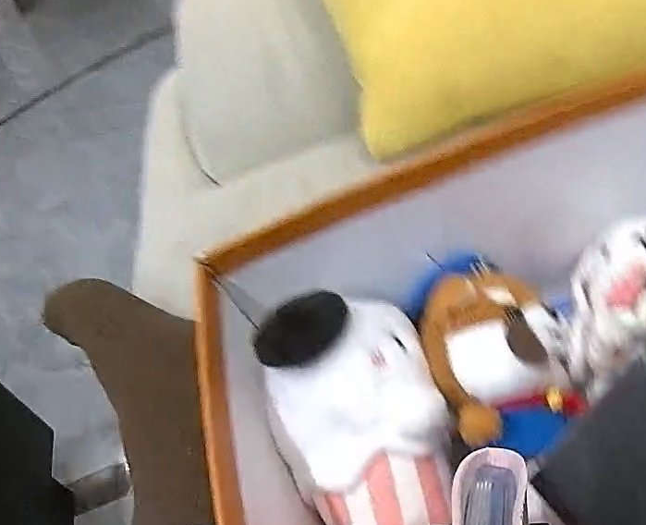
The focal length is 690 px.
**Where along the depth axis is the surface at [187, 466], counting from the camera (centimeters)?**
31.1cm.

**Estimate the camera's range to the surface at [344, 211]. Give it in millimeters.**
It's 269mm away.

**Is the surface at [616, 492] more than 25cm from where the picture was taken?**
no

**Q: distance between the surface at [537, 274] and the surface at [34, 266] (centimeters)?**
Approximately 134.1cm.

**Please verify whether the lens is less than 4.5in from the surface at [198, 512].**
no

